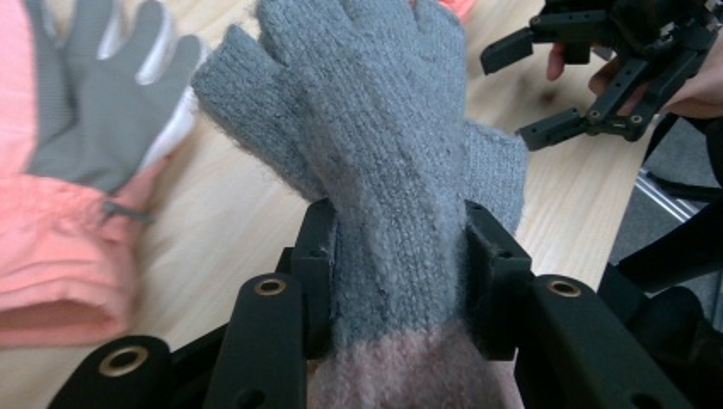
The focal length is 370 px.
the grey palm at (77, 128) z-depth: 0.19 meters.
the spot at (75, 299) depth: 0.15 meters.
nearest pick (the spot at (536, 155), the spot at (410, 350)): The spot at (410, 350).
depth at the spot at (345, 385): 0.08 meters.
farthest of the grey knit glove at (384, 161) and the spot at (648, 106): The spot at (648, 106).
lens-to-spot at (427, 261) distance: 0.08 meters.
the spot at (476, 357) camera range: 0.08 meters.
